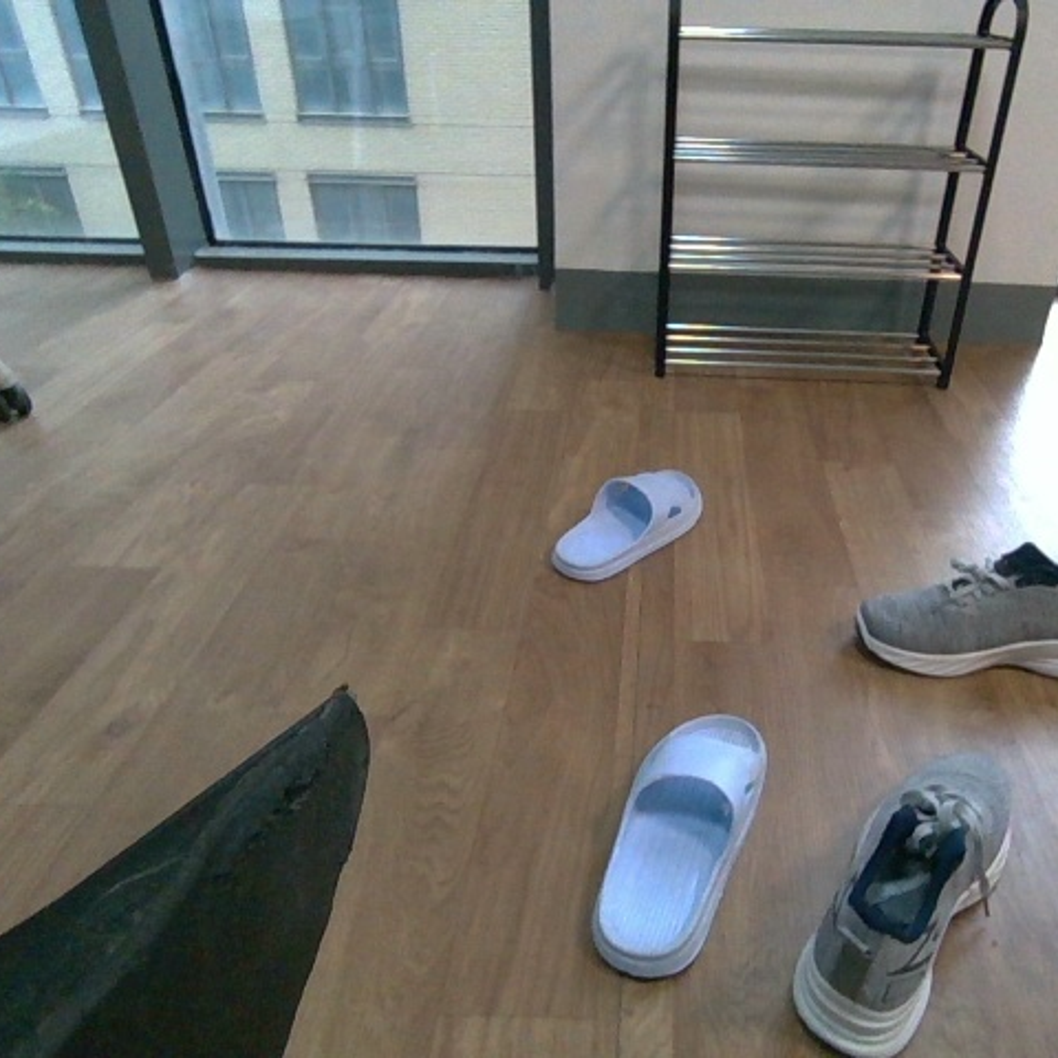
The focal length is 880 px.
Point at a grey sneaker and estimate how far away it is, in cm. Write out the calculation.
Location: (1023, 611)
Edges: (1001, 664), (1005, 554)
Size in the image = sqrt((1005 - 1001)^2 + (664 - 554)^2) = 110 px
Physical size: about 10.8 cm
Depth = focal length * physical size / size in the image = 880 * 10.8 / 110 = 86.4 cm
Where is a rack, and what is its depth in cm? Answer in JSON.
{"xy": [710, 347], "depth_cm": 158.9}
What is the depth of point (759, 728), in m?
0.805
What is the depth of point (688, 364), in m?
1.526
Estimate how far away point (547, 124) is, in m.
1.703
